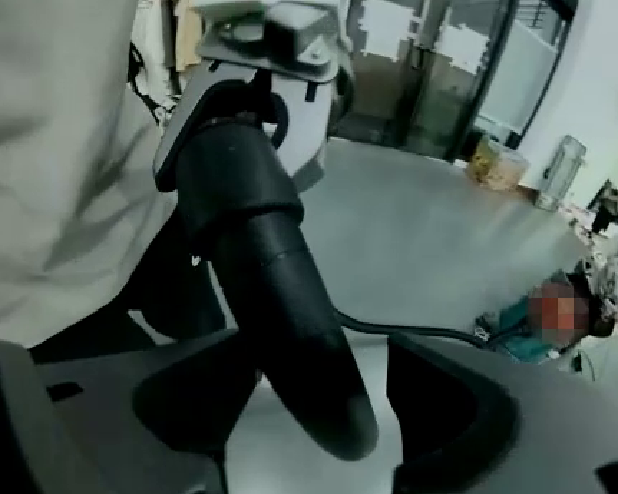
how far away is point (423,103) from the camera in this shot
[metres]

Along the camera's viewing axis, point (423,103) is 1.940 m out.

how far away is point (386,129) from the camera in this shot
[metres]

Along the camera's viewing axis, point (386,129) is 2.238 m out.

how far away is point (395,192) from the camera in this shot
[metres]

Along the camera's viewing axis, point (395,192) is 1.741 m out.

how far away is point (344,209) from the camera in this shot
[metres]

Along the camera's viewing axis, point (344,209) is 1.505 m out.

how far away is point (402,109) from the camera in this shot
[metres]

Along the camera's viewing axis, point (402,109) is 2.032 m out.

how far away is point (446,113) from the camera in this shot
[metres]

Along the camera's viewing axis, point (446,113) is 1.975 m out.

